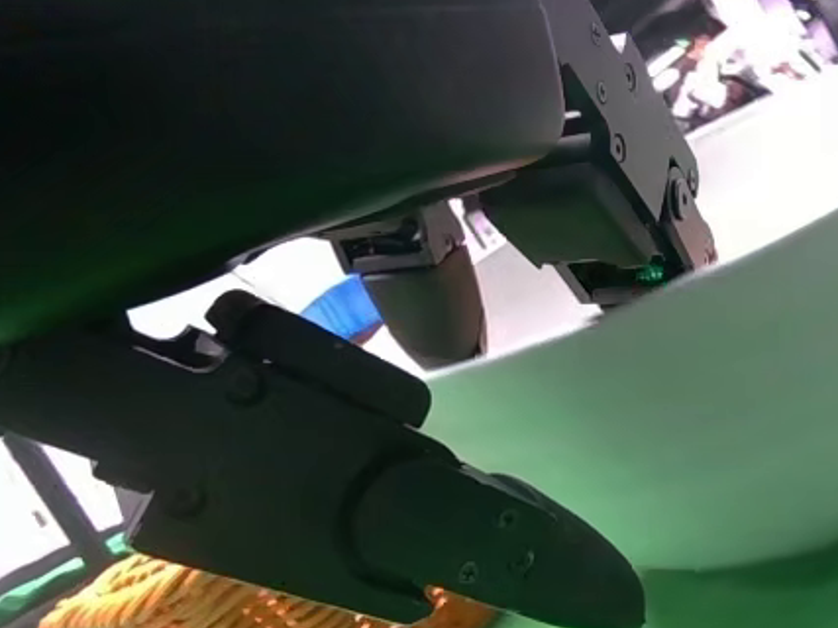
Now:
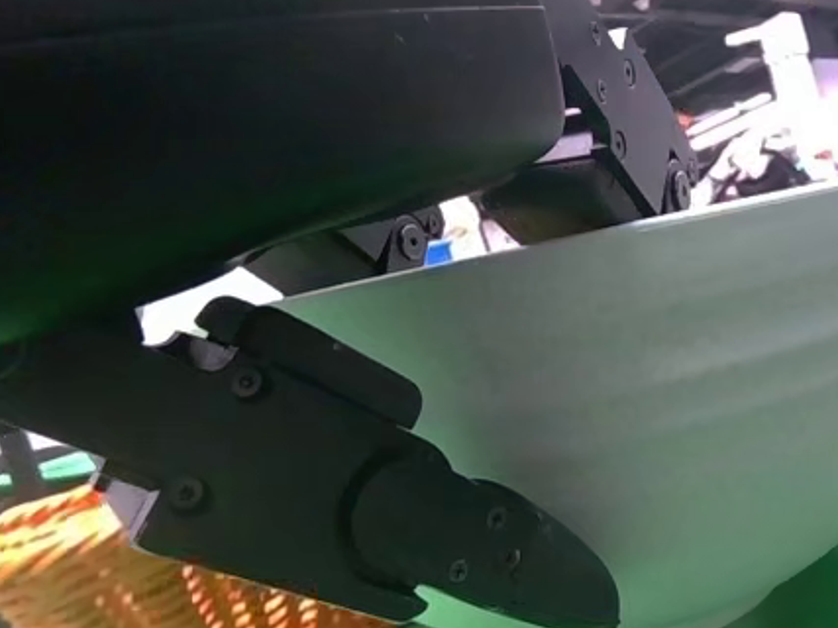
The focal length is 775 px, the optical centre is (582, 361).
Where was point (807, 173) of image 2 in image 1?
[768, 89]
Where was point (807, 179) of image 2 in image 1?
[769, 93]
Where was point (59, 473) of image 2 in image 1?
hidden
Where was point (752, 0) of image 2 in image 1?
out of view
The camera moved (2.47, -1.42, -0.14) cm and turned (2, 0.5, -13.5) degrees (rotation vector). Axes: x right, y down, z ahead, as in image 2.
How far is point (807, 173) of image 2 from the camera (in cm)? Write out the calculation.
Match in image 1: (768, 89)
Lens distortion: small
Without the rotation = (768, 89) rotated by (-2, -0.5, 13.5) degrees = (813, 169)
Disparity in x = 813 - 807 = 6 px, too small to triangulate
Depth ≈ 273.9 cm
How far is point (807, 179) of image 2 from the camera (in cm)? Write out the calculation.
Match in image 1: (769, 93)
Lens distortion: small
Without the rotation = (769, 93) rotated by (-2, -0.5, 13.5) degrees = (814, 173)
Disparity in x = 814 - 807 = 7 px, too small to triangulate
Depth ≈ 274.2 cm
